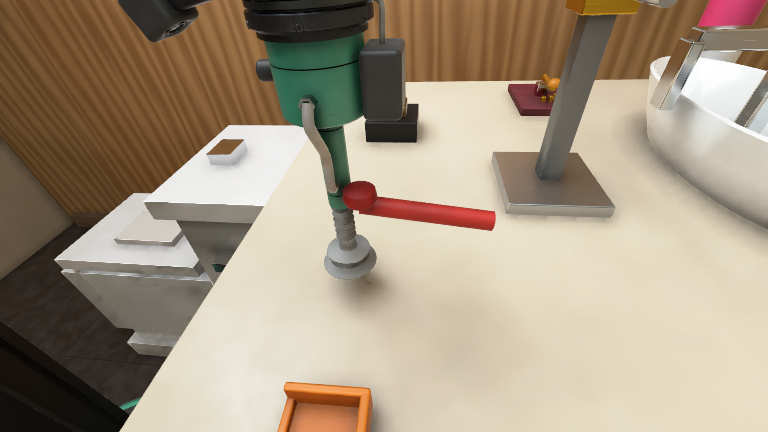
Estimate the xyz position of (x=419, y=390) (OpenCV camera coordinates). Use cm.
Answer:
(2.4, 12.0, 22.6)

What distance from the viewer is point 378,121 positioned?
49.8 cm

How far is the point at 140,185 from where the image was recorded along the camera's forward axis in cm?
156.1

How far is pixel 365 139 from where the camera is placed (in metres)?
0.527

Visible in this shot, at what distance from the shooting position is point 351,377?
0.235m

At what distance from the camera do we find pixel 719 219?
0.344 metres

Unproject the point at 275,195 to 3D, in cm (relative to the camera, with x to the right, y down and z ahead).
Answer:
(-13.8, -2.6, 41.6)

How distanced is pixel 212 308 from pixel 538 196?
34.7 cm

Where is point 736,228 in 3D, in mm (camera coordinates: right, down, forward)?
(358, 13, 333)

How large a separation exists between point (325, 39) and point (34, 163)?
2.151 m

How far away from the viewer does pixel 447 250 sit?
12.89 inches

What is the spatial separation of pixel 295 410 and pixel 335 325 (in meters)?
0.068

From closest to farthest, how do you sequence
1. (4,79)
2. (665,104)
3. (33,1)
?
(665,104)
(33,1)
(4,79)

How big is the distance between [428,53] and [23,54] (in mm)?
1488

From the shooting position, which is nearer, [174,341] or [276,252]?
[276,252]

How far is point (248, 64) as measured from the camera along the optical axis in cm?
114.3

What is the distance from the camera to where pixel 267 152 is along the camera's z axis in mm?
829

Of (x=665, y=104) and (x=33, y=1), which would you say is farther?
(x=33, y=1)

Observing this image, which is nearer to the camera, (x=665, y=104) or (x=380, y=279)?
(x=380, y=279)

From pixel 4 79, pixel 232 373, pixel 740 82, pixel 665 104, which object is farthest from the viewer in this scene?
pixel 4 79

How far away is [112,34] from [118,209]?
24.02 inches

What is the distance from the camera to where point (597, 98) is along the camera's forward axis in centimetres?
61.4

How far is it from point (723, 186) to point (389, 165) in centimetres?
37.4
